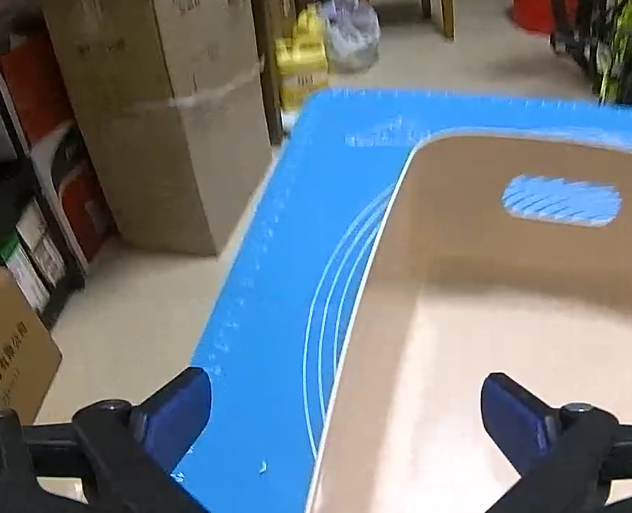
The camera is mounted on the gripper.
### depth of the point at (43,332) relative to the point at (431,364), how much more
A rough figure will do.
Roughly 57 centimetres farther from the camera.

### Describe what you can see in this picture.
Two dark gripper fingers reach over a bright blue mat holding an open tan tray with a cut-out handle, with cardboard boxes and other items on the floor behind.

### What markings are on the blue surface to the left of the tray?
Thin white curved lines

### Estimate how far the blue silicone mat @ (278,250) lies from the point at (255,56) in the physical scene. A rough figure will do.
Estimated: 88 centimetres.

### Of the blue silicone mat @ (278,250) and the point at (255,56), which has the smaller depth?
The blue silicone mat @ (278,250) is closer to the camera.

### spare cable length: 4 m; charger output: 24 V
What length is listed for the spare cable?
4 m

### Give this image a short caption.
Gripper above a tan tray on a blue mat

